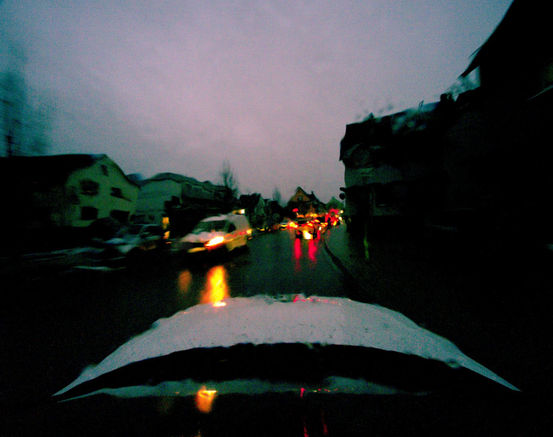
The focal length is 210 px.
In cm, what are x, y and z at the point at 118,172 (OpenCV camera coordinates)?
(-2101, -571, 2682)

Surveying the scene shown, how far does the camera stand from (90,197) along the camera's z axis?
2293 cm

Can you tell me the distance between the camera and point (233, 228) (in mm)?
9288

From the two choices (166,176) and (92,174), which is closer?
(92,174)

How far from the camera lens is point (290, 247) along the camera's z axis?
1087 cm

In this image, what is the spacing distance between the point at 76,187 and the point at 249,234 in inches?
869

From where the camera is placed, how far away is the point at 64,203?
11086 millimetres

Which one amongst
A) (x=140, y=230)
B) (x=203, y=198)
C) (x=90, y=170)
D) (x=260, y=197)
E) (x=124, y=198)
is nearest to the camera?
(x=140, y=230)

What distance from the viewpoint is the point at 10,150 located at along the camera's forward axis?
18.4 ft

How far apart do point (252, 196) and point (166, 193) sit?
39827 mm

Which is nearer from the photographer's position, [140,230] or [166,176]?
[140,230]

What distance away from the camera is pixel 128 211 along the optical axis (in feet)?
92.4

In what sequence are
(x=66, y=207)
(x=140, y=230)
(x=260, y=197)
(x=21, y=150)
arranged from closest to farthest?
1. (x=21, y=150)
2. (x=140, y=230)
3. (x=66, y=207)
4. (x=260, y=197)

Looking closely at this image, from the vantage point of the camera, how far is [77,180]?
70.9 feet

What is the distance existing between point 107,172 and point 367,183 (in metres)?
29.6

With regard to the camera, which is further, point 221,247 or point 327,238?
point 327,238

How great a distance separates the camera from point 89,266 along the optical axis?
781 cm

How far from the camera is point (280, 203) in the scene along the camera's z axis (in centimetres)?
3268

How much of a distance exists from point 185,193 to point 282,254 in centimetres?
3498

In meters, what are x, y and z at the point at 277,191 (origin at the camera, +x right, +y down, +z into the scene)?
(-0.39, -3.96, 32.62)

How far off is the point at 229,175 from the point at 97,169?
1709 cm

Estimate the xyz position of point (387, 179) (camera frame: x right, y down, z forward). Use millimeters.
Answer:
(8236, -2891, 15944)

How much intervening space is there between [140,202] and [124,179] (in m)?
11.9
